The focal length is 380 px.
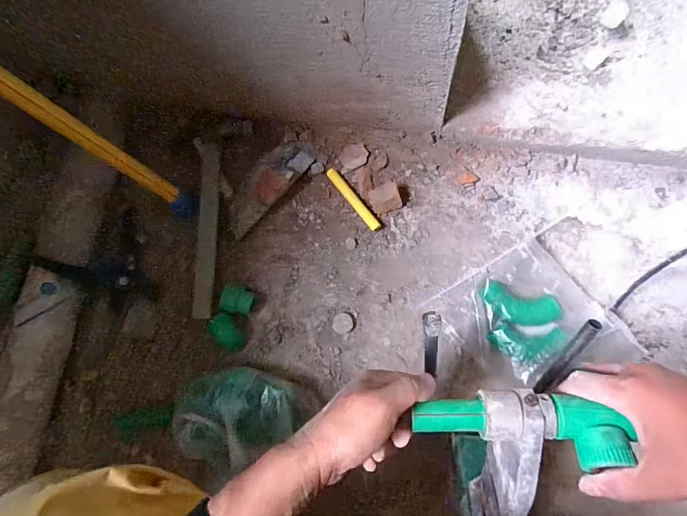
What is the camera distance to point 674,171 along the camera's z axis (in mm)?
552

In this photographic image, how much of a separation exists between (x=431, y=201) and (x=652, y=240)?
317 millimetres

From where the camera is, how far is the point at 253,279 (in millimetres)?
604

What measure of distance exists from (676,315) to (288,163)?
60.4 cm

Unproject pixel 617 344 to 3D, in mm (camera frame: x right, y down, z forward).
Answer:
(352, 111, 490)

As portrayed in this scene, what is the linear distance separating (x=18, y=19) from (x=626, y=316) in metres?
0.804

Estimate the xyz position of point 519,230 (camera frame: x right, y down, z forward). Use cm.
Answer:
(26.5, -4.2, 57.5)

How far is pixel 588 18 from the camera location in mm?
564

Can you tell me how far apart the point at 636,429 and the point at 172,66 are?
64.8 centimetres

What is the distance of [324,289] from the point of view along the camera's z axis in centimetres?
60.0

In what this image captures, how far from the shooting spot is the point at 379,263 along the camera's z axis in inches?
23.38

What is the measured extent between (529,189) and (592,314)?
20.0cm

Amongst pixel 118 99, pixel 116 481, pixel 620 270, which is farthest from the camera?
pixel 620 270

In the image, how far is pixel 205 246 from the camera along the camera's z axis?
59.4 cm

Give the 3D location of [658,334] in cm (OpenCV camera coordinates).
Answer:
(43.7, 10.6, 52.7)

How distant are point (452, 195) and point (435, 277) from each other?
132 millimetres

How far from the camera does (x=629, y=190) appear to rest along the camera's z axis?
0.557 meters

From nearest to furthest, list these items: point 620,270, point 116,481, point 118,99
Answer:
point 116,481 < point 118,99 < point 620,270

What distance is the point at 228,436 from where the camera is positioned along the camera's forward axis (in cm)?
49.2

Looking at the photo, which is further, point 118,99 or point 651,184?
point 651,184

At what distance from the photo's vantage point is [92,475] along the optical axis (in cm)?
30.5

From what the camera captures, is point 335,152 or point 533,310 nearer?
point 533,310
